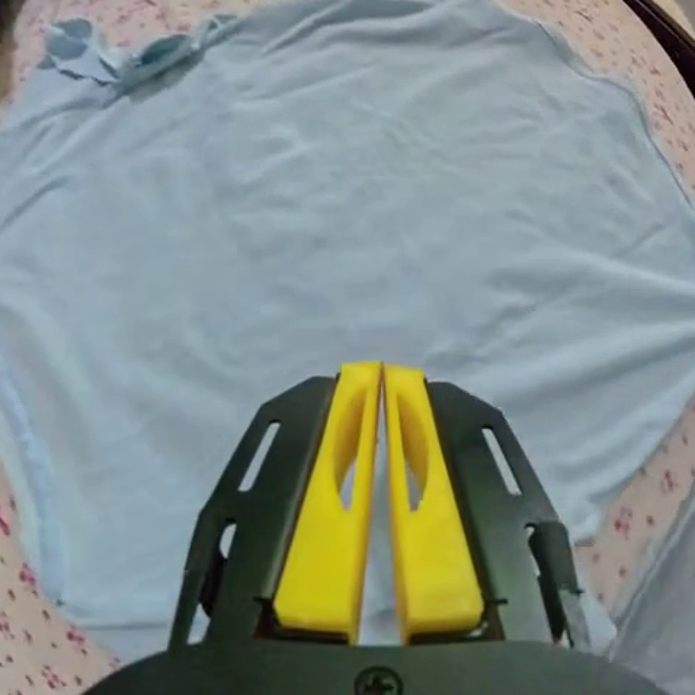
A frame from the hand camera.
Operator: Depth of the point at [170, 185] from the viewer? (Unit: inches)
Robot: 10.4
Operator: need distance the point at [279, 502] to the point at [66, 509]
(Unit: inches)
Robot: 8.6
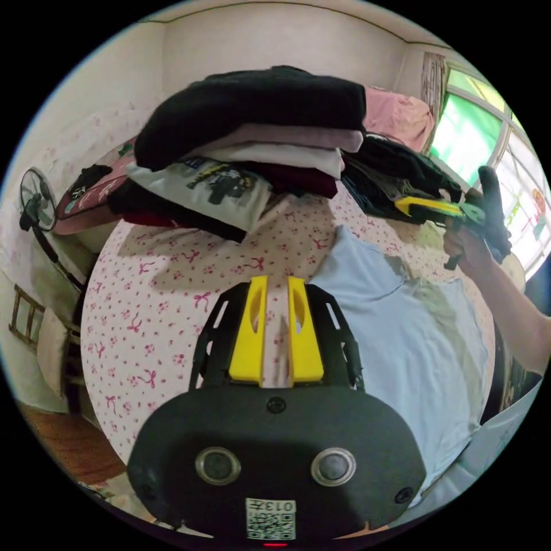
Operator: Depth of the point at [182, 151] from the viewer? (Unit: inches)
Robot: 5.6
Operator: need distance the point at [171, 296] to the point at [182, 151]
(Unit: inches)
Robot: 8.2
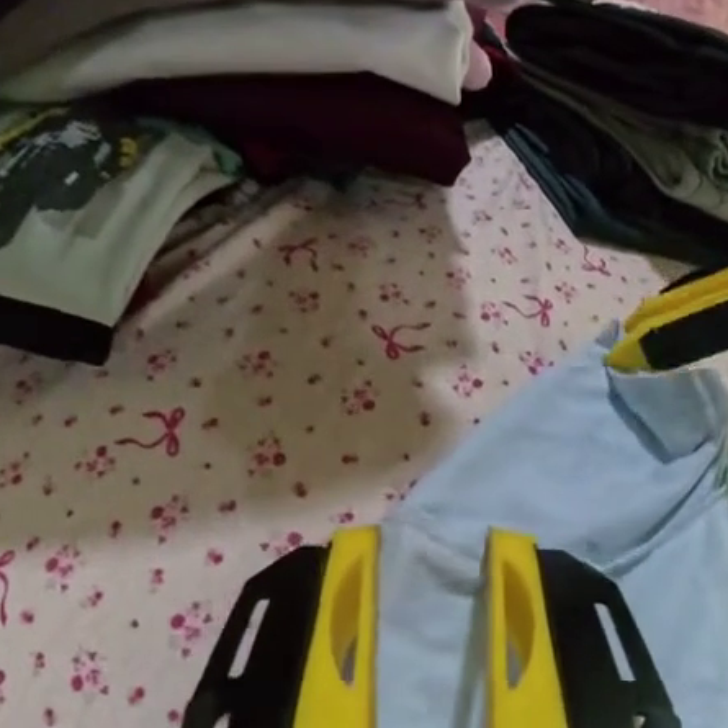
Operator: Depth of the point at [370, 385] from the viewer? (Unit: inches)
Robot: 9.1
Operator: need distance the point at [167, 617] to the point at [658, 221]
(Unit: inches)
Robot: 17.1
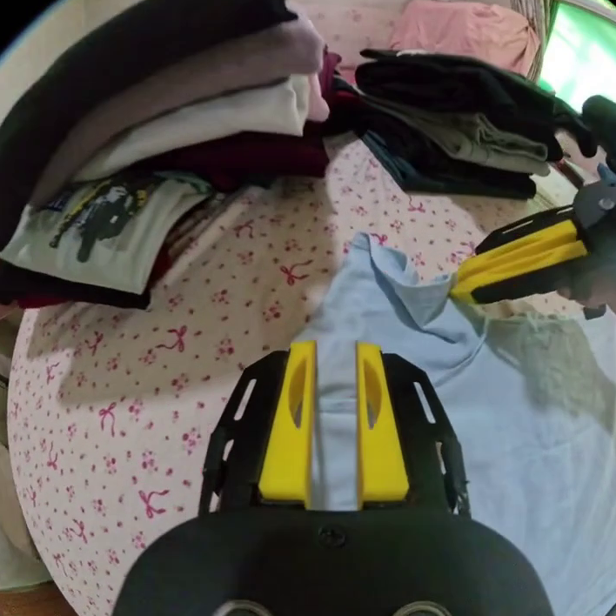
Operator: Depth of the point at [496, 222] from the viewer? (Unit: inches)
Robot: 10.8
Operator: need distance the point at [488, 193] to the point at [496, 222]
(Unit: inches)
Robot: 2.4
